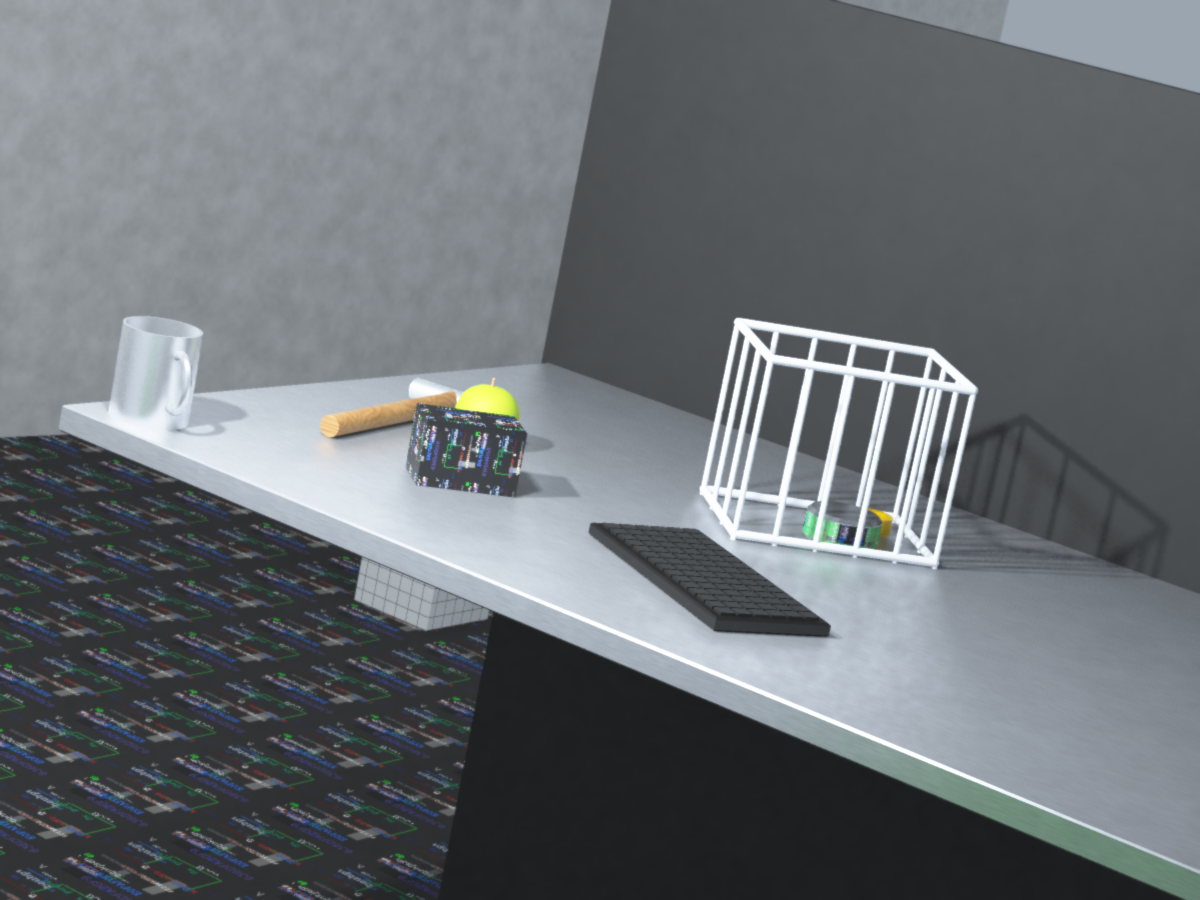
which one closer to camera, point (404, 98) or the box located at (466, 450)?
=> the box located at (466, 450)
How much distance lies between point (404, 98) and point (1186, 762), point to point?
=> 4.20 metres
The mug located at (155, 373) is how far from the camera?
=> 3.36 metres
If you measured from the camera, would the can located at (842, 524) or point (1186, 762) be closer?
=> point (1186, 762)
The keyboard located at (708, 580) is how far from the camera?
=> 3.15 metres
How much distance lies between the can located at (842, 524) and the box located at (466, 450), point to point?
=> 0.42 metres
